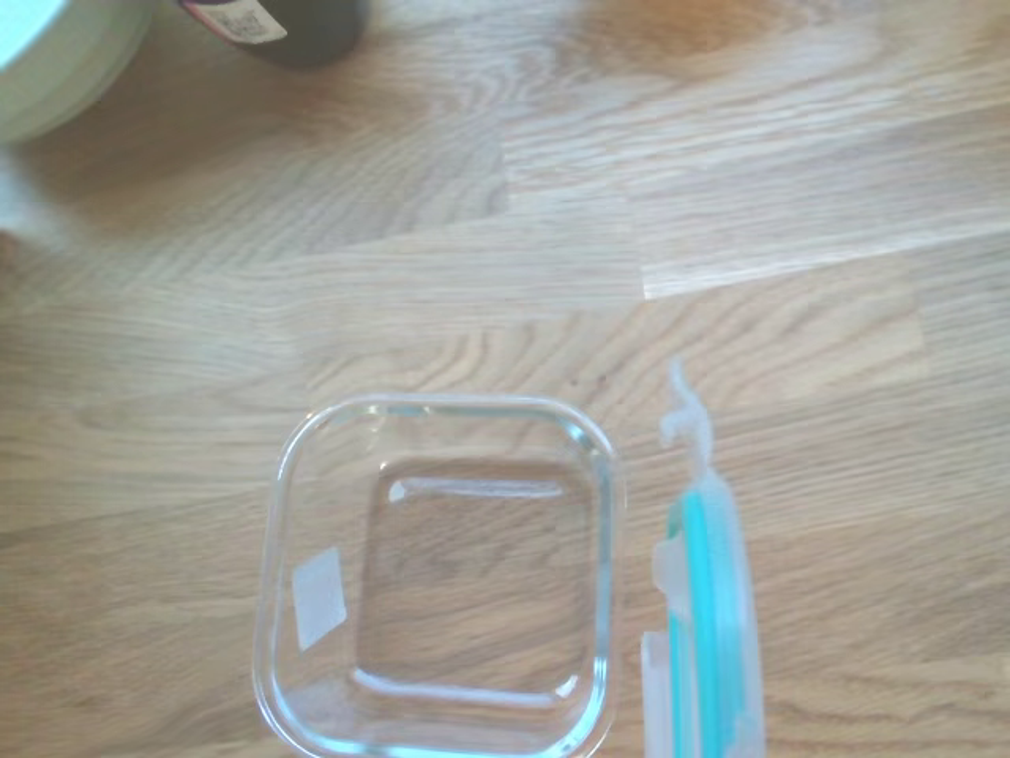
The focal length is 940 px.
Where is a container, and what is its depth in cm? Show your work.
Pixel: (436, 619)
Edges: (264, 573), (614, 580)
Apparent size = √((614 - 264)² + (580 - 573)²) = 350 px
Actual size ≈ 14.5 cm
Distance from the camera = focal length × actual size / apparent size = 940 × 14.5 / 350 = 38.9 cm
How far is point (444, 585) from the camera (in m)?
0.379
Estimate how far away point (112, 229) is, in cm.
44.9
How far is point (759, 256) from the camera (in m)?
0.380
